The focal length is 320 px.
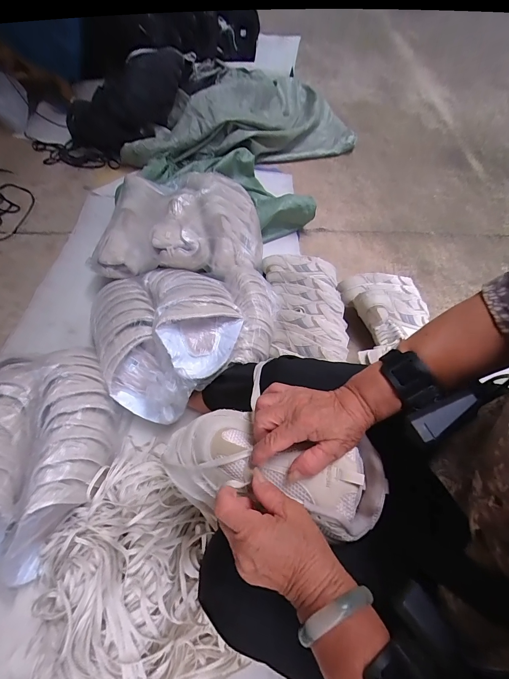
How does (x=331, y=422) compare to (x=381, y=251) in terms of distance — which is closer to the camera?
(x=331, y=422)

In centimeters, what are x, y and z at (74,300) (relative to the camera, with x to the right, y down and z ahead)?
(-52.5, -11.3, 94.0)

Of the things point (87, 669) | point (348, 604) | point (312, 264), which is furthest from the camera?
point (312, 264)

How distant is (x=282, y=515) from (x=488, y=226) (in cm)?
149.7

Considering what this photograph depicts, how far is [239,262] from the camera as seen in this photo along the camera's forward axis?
0.912m

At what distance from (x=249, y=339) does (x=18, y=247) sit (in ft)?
3.051

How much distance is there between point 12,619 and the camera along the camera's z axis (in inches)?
23.03

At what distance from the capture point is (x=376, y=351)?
814mm

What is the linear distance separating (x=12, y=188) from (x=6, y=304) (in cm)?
57.4

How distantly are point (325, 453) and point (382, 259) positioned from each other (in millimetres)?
1000

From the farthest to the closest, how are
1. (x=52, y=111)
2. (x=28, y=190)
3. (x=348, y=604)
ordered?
1. (x=52, y=111)
2. (x=28, y=190)
3. (x=348, y=604)

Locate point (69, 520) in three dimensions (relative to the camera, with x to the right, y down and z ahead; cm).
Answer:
(-35.4, 34.6, 61.6)

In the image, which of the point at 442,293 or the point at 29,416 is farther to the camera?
the point at 442,293

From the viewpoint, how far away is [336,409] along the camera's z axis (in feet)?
1.092

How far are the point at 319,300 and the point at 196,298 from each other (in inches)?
12.35

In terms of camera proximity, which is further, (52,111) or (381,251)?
(52,111)

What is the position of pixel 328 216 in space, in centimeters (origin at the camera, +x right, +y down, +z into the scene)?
(28.6, -47.5, 124.6)

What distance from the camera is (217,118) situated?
4.333ft

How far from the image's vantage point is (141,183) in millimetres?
994

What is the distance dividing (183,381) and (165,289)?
0.829 feet

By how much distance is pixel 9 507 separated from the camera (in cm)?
55.3

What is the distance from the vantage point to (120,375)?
2.388 feet

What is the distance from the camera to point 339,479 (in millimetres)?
318
